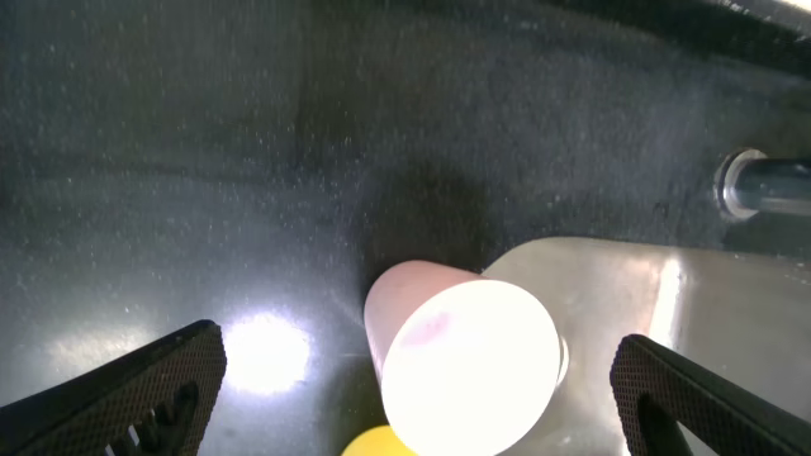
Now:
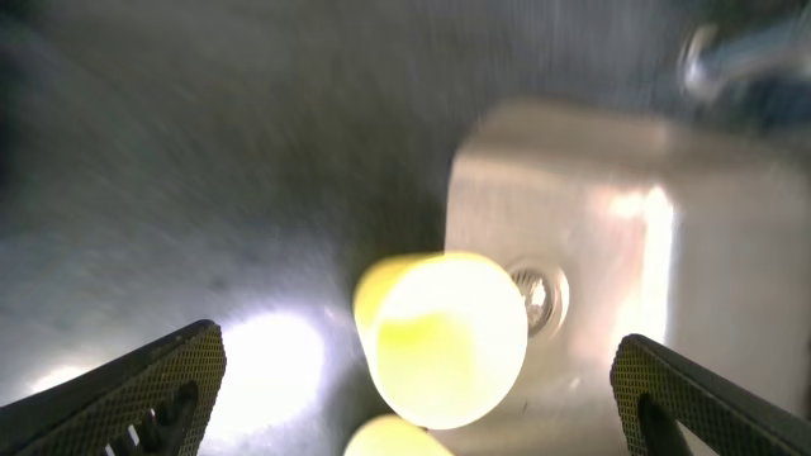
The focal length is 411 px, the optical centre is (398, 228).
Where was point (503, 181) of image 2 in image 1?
hidden
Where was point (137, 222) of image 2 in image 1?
hidden
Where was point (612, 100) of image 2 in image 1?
[634, 231]
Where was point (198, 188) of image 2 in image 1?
hidden
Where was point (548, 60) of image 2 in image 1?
[567, 194]
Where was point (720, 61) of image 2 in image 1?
[760, 195]
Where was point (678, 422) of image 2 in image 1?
on the gripper
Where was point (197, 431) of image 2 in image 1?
on the gripper
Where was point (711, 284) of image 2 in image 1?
hidden
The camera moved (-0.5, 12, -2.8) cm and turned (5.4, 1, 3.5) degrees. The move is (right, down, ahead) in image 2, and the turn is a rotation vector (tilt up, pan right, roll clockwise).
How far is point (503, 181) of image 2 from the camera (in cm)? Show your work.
Same point in image 1: hidden, so can't triangulate
Estimated depth ≈ 28.6 cm
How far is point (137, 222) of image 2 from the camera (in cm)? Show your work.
Same point in image 1: hidden, so can't triangulate
Estimated depth ≈ 21.2 cm
